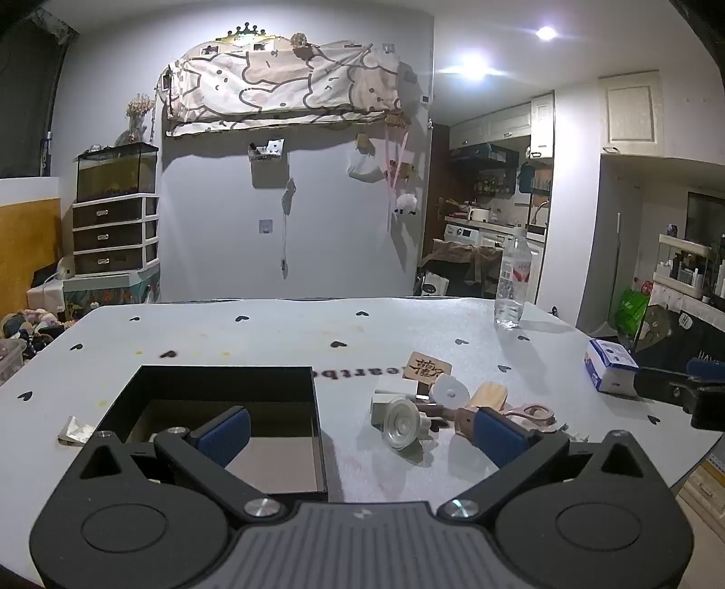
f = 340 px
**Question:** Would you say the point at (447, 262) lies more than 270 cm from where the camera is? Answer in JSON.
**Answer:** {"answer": false}

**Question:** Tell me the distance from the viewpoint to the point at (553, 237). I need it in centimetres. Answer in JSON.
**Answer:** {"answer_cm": 189}

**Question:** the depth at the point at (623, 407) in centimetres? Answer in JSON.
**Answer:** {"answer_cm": 41}

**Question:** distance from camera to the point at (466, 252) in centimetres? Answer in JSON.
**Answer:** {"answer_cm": 141}

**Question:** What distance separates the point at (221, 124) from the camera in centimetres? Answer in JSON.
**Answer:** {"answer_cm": 106}

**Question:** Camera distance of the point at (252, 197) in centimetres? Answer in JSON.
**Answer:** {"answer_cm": 124}

